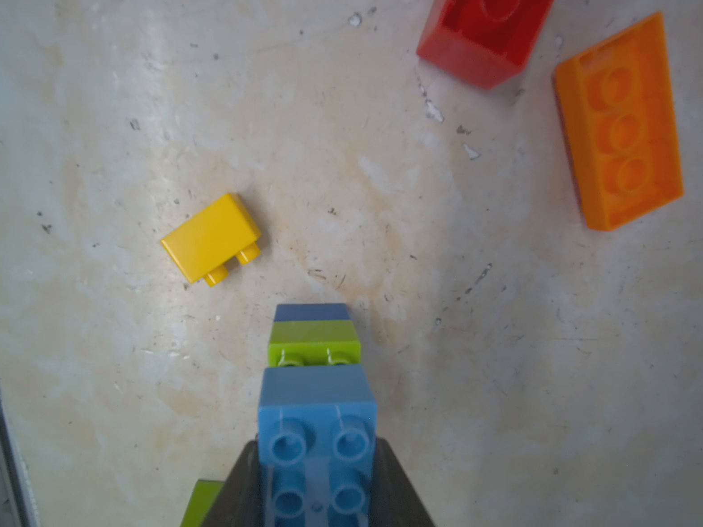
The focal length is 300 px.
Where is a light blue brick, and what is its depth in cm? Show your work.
Location: (317, 402)
Opposite edges: (258, 445), (374, 445)
Apparent span = 374 - 258 = 116 px
Actual span ~ 3.0 cm
Distance = focal length * actual span / apparent span = 300 * 3.0 / 116 = 7.8 cm
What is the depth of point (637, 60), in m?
0.109
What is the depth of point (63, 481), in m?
0.153
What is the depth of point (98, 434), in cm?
14.8
